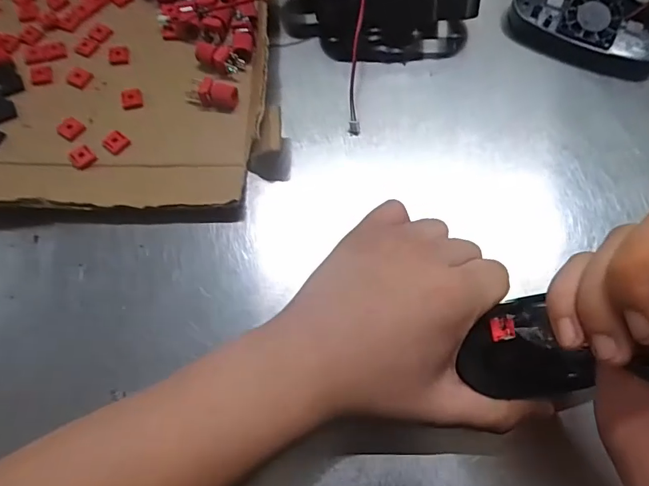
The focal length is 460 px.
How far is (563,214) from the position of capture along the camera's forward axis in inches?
10.58

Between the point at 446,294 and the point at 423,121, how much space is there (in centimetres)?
14.9

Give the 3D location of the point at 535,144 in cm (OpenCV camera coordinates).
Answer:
(14.3, -6.7, 29.8)

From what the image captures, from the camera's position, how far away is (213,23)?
33.6cm

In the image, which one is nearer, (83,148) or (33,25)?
(83,148)

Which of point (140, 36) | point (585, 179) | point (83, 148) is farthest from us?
point (140, 36)

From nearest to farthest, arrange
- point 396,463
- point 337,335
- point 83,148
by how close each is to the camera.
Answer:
point 337,335 → point 396,463 → point 83,148

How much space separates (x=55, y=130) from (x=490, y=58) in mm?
309

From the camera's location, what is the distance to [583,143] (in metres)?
0.30

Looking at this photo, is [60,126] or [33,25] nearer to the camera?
[60,126]

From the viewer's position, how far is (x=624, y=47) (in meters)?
0.32

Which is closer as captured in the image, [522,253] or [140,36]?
[522,253]

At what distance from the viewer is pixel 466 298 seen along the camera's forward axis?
21.1cm

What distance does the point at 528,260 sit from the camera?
252 mm

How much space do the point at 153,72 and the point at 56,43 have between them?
76 mm

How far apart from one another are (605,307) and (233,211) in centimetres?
20.9

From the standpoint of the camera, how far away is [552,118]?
308 mm

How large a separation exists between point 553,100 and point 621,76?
5.8cm

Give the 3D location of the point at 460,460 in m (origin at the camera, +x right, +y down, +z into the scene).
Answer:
(0.073, 0.116, 0.238)

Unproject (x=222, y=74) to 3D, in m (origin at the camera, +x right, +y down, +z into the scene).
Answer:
(-0.070, -0.118, 0.327)

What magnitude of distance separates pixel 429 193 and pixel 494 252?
0.06m

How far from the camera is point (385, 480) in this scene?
23.5cm

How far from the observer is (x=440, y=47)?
354 mm
